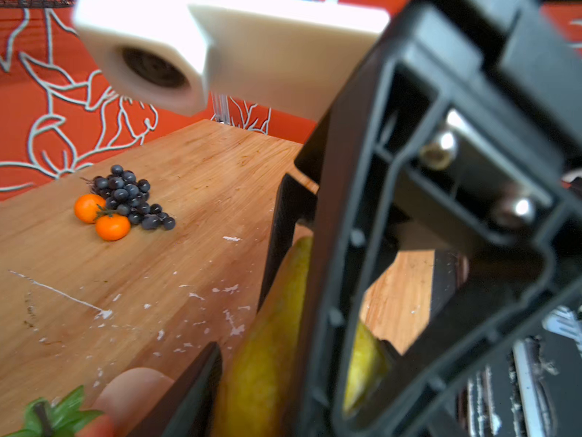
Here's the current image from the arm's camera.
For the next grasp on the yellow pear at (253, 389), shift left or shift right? left
